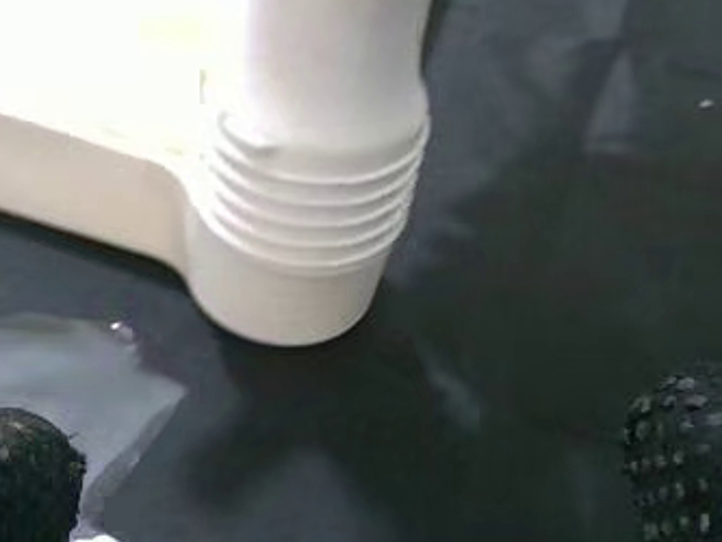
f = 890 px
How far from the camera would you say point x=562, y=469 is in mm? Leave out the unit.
218
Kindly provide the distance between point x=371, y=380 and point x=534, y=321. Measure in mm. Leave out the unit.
56
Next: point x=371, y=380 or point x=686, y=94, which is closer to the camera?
point x=371, y=380
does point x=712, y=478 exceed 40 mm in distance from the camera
Yes
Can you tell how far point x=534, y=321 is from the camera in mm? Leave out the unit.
255
